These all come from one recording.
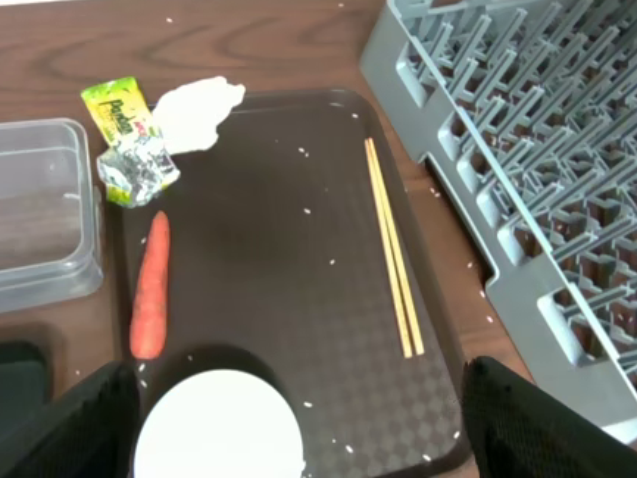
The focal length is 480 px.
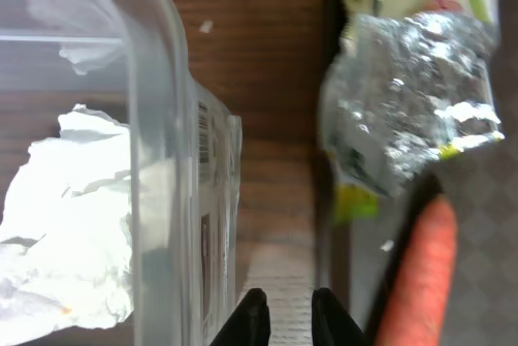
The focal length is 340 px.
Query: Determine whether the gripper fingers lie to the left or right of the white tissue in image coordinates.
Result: Right
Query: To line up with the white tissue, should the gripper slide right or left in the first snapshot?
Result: Left
